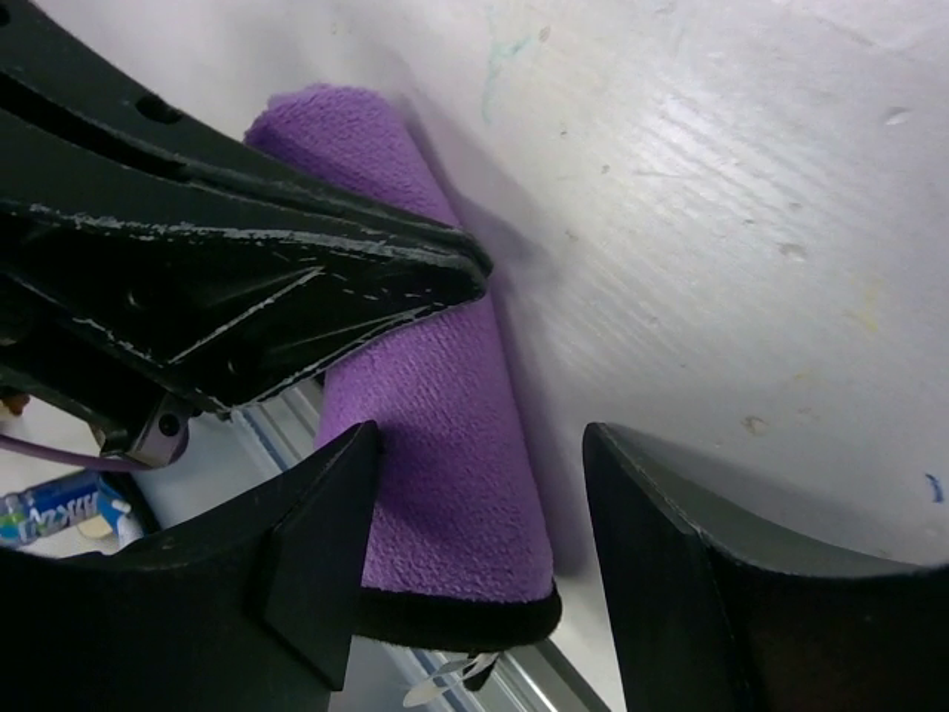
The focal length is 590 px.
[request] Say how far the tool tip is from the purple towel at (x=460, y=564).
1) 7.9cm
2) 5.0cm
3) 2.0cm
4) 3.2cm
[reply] 4) 3.2cm
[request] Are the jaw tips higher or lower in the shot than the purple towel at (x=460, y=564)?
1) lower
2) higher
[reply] 2) higher
